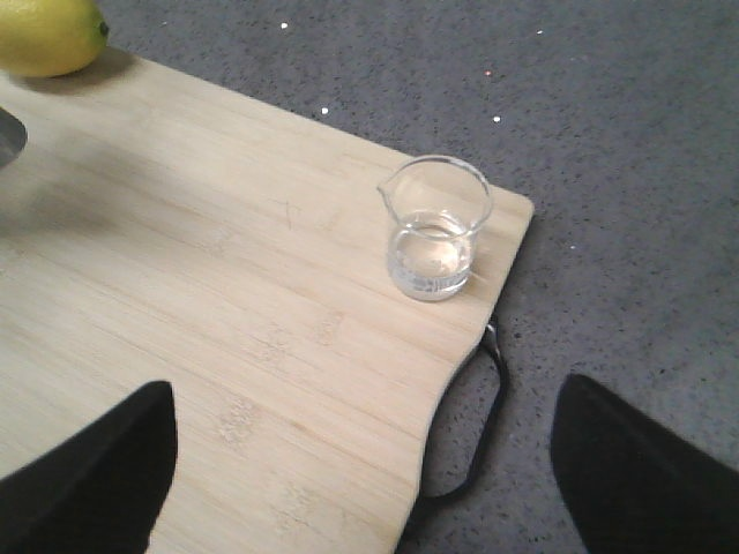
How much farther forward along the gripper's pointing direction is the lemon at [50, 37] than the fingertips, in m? 0.269
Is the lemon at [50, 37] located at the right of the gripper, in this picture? No
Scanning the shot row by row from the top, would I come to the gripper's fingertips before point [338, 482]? Yes
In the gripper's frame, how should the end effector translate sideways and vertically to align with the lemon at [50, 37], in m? 0.189 to the left, then 0.078 up
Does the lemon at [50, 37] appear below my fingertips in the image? No
